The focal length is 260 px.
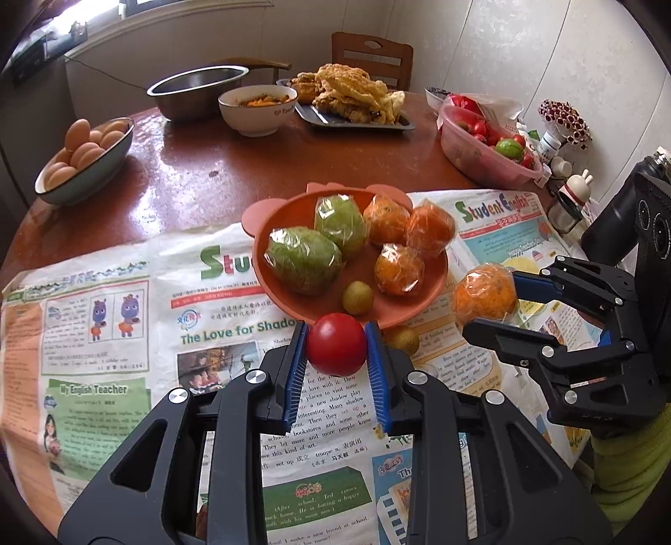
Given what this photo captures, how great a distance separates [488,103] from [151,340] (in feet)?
2.00

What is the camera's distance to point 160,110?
294mm

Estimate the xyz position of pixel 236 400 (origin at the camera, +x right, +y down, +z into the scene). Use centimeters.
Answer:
(-2.9, 3.9, 6.5)

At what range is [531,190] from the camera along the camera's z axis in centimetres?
39.0

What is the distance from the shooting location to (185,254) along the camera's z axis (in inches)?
7.38

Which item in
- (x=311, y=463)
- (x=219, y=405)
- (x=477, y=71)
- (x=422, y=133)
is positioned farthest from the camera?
(x=477, y=71)

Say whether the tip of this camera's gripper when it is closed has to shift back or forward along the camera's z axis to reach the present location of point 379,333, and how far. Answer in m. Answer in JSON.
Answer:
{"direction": "back", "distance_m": 0.022}

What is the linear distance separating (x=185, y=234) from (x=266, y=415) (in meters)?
0.19

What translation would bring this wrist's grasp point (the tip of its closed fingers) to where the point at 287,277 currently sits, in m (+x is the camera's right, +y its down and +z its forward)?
(-0.031, -0.029, 0.037)

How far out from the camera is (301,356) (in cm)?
9.6

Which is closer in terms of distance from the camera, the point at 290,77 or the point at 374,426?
the point at 374,426

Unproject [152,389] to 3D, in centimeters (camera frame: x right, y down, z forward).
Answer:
(-12.2, 8.1, 12.7)

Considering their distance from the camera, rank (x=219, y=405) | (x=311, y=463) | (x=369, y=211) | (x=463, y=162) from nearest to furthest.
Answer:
1. (x=219, y=405)
2. (x=311, y=463)
3. (x=369, y=211)
4. (x=463, y=162)

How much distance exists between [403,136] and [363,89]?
106 millimetres

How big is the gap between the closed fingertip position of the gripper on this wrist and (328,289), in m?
0.06

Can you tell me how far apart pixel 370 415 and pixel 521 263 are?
25.3cm

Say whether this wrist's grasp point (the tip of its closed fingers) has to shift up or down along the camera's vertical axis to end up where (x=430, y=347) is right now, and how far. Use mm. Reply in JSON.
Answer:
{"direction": "down", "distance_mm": 25}

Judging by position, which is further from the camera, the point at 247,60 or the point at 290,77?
the point at 290,77

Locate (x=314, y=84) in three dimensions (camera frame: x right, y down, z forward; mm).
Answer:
(-40, -354, 407)

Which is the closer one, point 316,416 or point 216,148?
point 316,416

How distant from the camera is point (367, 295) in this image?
175 millimetres

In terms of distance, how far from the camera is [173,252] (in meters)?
0.19

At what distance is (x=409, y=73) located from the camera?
0.92m

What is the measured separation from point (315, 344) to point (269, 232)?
4.39 inches

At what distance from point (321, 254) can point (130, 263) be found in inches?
6.62

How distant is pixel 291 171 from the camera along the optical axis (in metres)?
0.28

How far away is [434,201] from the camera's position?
28.0cm
